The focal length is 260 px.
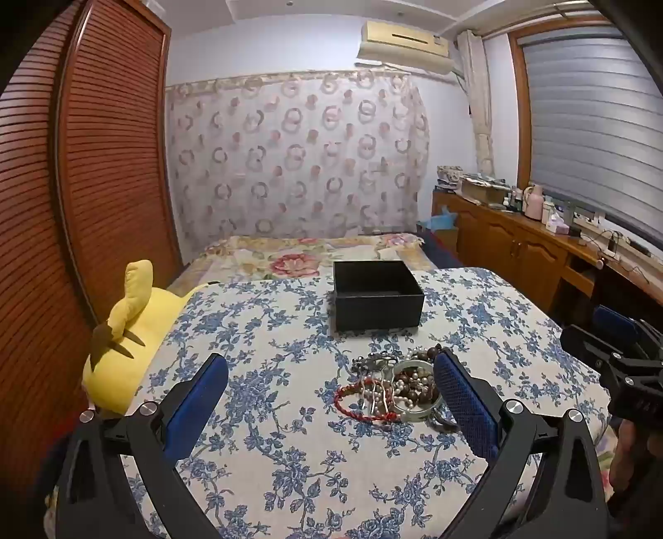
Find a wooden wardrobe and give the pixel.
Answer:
[83, 165]

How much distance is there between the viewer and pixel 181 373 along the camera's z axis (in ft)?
0.931

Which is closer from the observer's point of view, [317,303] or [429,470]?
[429,470]

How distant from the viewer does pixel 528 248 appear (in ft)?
3.924

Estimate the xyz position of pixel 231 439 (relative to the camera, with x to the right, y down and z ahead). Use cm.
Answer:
(-10.1, 15.9, 20.9)

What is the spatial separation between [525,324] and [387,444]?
33.7 centimetres

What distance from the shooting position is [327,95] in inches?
69.06

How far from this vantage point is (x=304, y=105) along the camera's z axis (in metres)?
1.769

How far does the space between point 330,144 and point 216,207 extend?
114.5cm

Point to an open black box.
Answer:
(378, 295)

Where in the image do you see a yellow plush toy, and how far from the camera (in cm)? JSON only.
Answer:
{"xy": [132, 331], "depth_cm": 47.8}

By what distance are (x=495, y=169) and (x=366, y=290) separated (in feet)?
7.211

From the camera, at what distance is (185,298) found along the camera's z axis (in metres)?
0.665

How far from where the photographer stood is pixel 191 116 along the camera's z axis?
5.310ft

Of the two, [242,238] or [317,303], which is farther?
[242,238]

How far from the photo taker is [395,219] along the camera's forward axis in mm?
2311

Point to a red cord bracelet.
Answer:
[356,404]

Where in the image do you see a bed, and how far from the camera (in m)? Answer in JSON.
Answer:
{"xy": [314, 257], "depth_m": 1.358}

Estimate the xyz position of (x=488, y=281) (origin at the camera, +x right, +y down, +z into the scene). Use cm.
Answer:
(35.8, -0.1, 50.1)

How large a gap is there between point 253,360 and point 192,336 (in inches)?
4.89

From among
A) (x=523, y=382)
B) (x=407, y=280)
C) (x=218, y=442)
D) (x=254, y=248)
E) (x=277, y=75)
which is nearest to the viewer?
(x=218, y=442)

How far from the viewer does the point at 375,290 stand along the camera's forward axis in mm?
473
